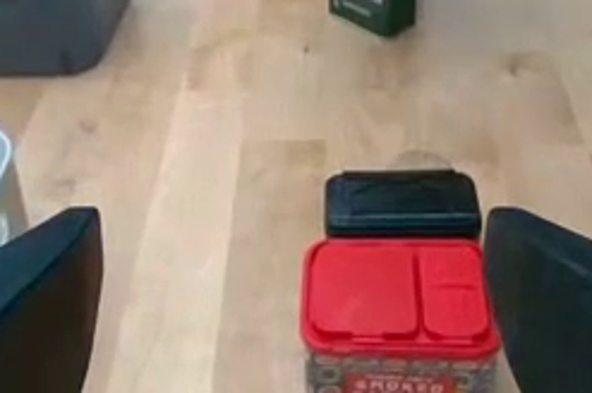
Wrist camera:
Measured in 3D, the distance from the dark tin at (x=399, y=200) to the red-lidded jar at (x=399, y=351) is 63 mm.
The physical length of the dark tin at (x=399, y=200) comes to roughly 56 mm.
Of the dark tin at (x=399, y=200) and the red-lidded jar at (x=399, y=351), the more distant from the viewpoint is the dark tin.
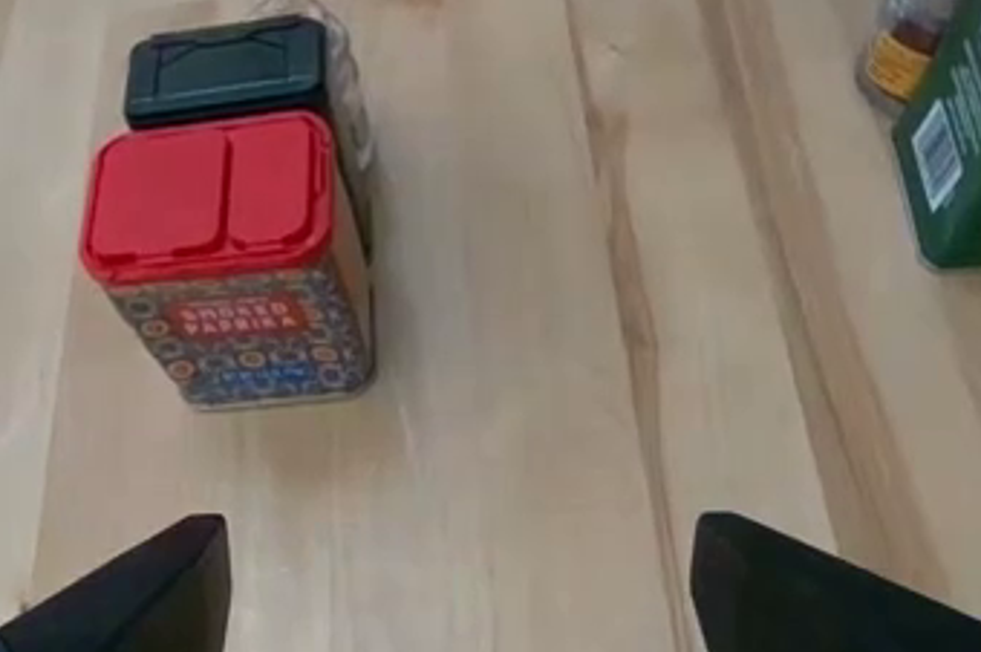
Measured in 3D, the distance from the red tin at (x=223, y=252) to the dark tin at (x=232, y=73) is 57 mm.
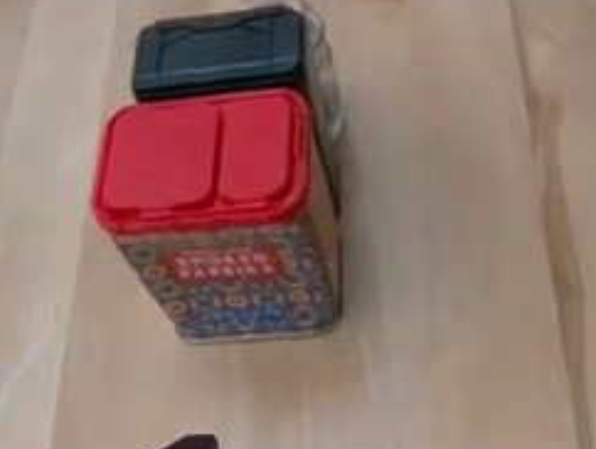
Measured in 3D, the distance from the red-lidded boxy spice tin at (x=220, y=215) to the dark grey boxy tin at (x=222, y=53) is 60 mm.
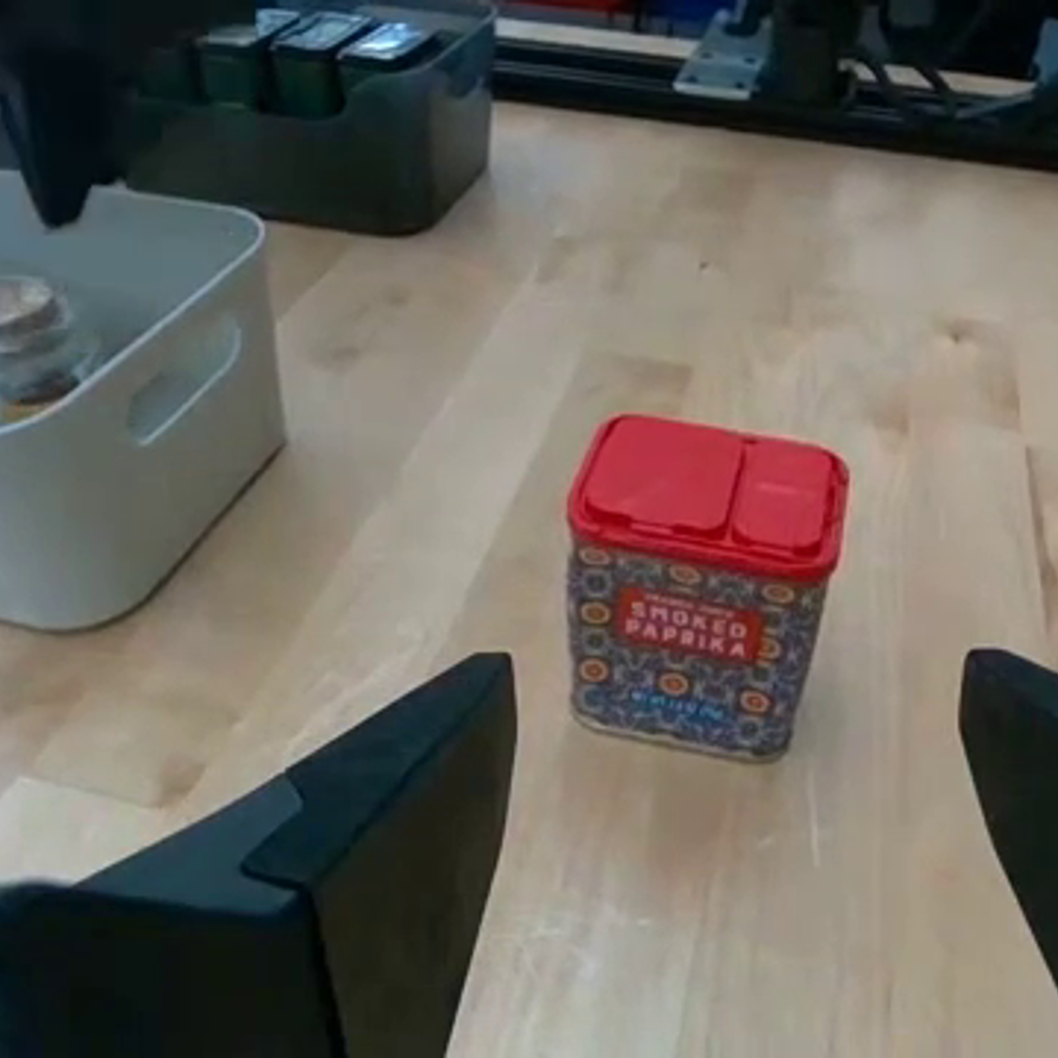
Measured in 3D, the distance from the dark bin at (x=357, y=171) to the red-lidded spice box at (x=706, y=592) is 345 mm.
